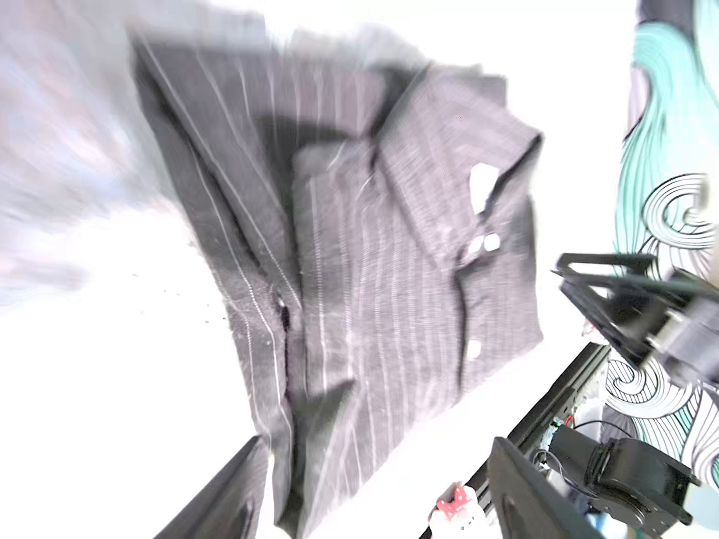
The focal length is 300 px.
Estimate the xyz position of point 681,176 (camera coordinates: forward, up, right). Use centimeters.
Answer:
(46.3, 14.2, 52.7)

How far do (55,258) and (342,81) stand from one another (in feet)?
0.465

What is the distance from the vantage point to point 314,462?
0.170m

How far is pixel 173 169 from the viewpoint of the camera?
13.0 cm

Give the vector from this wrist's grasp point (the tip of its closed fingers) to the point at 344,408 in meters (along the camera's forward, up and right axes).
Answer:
(0.080, -0.022, -0.013)

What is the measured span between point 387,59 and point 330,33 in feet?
0.130

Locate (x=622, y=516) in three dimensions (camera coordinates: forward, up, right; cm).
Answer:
(32.4, -26.6, 30.4)

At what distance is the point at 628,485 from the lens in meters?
0.323

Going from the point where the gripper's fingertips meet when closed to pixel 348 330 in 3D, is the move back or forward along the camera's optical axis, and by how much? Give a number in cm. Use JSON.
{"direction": "forward", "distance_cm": 7.4}

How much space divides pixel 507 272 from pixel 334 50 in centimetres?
20.1

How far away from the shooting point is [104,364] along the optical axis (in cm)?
13.4

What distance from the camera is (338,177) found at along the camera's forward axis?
0.480 feet

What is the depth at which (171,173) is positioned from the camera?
13.1 centimetres

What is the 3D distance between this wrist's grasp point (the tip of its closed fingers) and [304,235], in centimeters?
9.1

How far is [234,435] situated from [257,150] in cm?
14.1

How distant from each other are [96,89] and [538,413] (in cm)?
53.6

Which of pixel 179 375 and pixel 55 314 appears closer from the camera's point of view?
pixel 55 314

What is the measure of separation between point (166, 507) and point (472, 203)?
0.244 m

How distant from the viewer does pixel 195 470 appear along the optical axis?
161 millimetres

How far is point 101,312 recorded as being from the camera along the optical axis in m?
0.131

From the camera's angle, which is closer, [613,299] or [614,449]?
[613,299]

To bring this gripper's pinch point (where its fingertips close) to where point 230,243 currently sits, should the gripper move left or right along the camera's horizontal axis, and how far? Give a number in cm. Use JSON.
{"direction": "left", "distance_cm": 6.3}

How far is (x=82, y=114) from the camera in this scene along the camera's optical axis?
0.396 feet

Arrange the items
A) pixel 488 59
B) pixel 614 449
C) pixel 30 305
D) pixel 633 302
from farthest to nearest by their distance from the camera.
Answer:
pixel 614 449 > pixel 488 59 > pixel 633 302 > pixel 30 305

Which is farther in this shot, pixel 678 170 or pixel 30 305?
pixel 678 170

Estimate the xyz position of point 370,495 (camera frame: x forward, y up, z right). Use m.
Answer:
(0.239, -0.170, 0.009)

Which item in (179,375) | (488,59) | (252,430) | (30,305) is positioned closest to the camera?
(30,305)
